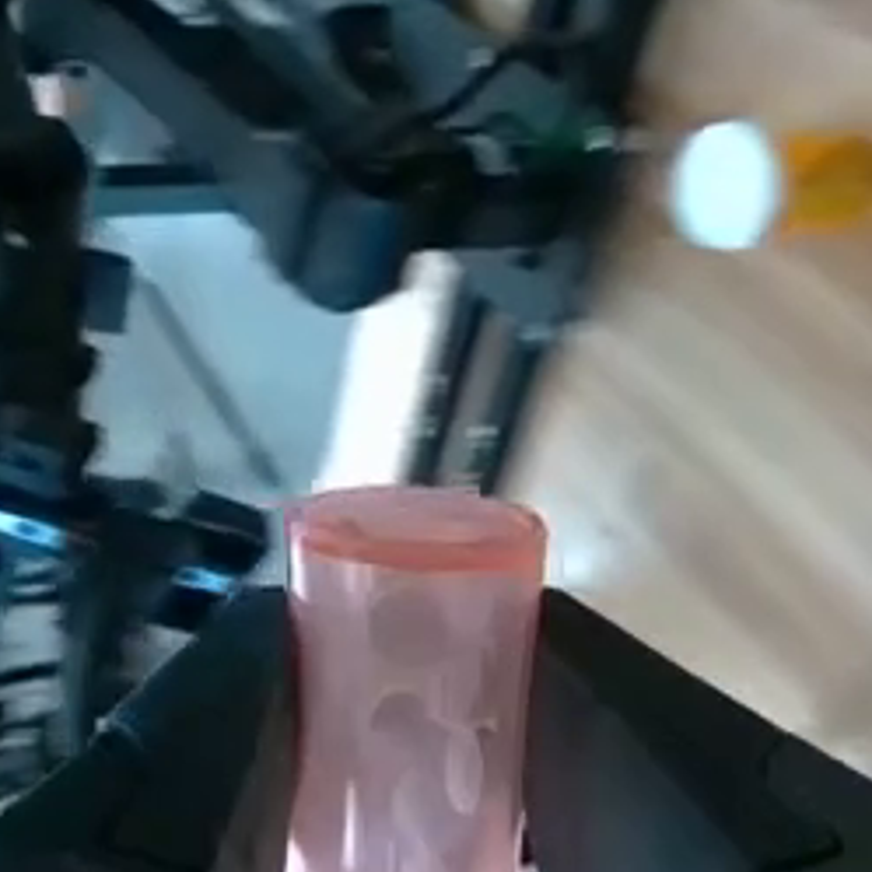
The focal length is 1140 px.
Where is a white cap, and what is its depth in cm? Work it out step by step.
Position in the image: (726, 173)
Edge pixels: (726, 124), (726, 250)
Span in pixels = 250 − 124 = 126 px
Real span ≈ 4.6 cm
Distance = focal length × real span ÷ span in pixels = 1140 × 4.6 ÷ 126 = 41.6 cm
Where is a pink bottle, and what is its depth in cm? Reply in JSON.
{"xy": [418, 562], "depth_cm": 9.2}
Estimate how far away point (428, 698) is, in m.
0.093
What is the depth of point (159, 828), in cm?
6.2
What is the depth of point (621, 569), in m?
0.601
